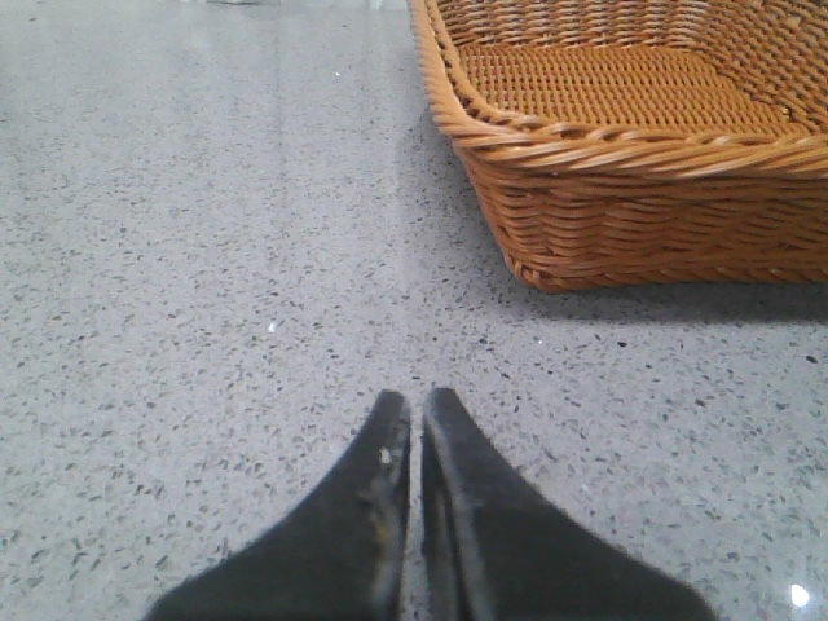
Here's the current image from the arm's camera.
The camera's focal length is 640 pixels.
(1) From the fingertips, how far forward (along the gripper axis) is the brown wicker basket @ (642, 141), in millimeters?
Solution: 76 mm
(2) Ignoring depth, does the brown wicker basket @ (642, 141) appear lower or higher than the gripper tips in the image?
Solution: Higher
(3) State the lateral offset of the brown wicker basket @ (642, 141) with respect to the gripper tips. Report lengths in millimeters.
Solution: 62 mm to the right
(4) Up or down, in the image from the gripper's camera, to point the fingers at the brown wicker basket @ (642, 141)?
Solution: Up
